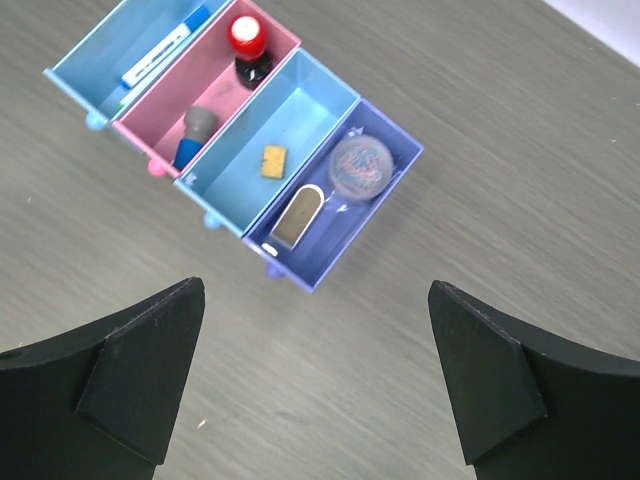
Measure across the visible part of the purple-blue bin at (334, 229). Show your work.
Real span ≈ 18.8 cm
Edges: (269, 275), (394, 124)
Span in pixels = sqrt((394 - 269)^2 + (275 - 124)^2) = 196 px
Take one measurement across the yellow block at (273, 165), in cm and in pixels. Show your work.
Real span ≈ 3.3 cm
Edges: (272, 178), (275, 146)
Span in pixels = sqrt((275 - 272)^2 + (178 - 146)^2) = 32 px
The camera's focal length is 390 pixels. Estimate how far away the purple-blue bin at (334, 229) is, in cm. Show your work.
Distance from the camera = focal length * real span / span in pixels = 390 * 18.8 / 196 = 37.4 cm
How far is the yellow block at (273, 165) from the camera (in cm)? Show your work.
Distance from the camera = focal length * real span / span in pixels = 390 * 3.3 / 32 = 40.2 cm
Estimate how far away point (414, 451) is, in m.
0.396
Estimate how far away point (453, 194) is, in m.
0.426
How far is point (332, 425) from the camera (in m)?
0.392
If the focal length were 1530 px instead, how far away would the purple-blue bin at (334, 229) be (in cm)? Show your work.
Distance from the camera = focal length * real span / span in pixels = 1530 * 18.8 / 196 = 146.8 cm
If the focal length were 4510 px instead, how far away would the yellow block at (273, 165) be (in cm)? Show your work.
Distance from the camera = focal length * real span / span in pixels = 4510 * 3.3 / 32 = 465.1 cm
